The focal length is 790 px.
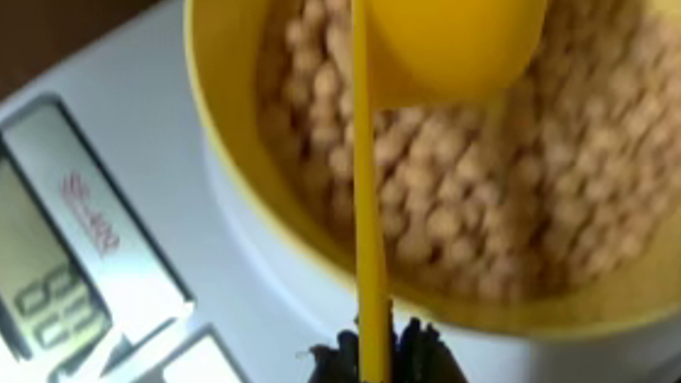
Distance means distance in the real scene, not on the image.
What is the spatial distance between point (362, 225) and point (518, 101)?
0.281 ft

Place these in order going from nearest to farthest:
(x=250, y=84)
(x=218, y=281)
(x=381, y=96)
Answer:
(x=381, y=96)
(x=250, y=84)
(x=218, y=281)

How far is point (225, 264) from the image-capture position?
0.614 ft

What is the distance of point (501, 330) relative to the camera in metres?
0.123

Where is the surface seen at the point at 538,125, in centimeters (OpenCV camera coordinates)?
(4.3, -1.4, 16.9)

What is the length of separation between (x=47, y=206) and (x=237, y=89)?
0.072 m

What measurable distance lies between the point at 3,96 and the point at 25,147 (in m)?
0.035

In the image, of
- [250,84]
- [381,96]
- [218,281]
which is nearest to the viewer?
[381,96]

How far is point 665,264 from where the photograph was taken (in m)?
0.149

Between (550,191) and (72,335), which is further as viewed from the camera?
(72,335)

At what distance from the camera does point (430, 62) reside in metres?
0.117

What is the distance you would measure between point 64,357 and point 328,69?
0.090m

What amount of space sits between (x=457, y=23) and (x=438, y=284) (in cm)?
6.4

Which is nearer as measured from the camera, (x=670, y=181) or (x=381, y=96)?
(x=381, y=96)

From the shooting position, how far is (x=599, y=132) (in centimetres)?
17.0

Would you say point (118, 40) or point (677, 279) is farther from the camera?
point (118, 40)

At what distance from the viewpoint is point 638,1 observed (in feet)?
0.592

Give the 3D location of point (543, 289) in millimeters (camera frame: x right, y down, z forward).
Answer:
(41, 20, 161)

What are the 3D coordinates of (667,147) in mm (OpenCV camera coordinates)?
(72, -10, 171)

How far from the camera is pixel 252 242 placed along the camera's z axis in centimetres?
18.5

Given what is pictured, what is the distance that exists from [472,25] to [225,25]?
56 mm

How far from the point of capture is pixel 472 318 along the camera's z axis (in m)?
0.134

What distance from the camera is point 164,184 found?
193 millimetres
